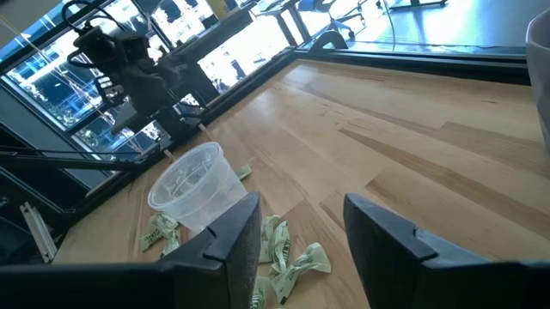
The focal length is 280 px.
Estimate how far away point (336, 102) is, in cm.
45.2
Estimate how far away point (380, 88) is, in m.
0.411
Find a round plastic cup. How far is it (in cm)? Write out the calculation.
Location: (198, 188)
Edge pixels: (167, 213), (227, 163)
Size in the image = √((227 - 167)² + (213 - 163)²) = 78 px
Actual size ≈ 8.2 cm
Depth = focal length · actual size / size in the image = 280 · 8.2 / 78 = 29.4 cm
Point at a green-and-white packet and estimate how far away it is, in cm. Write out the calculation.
Location: (312, 260)
Edge pixels: (274, 289), (326, 254)
Size in the image = √((326 - 274)² + (289 - 254)²) = 63 px
Actual size ≈ 5.5 cm
Depth = focal length · actual size / size in the image = 280 · 5.5 / 63 = 24.4 cm
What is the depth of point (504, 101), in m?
0.272
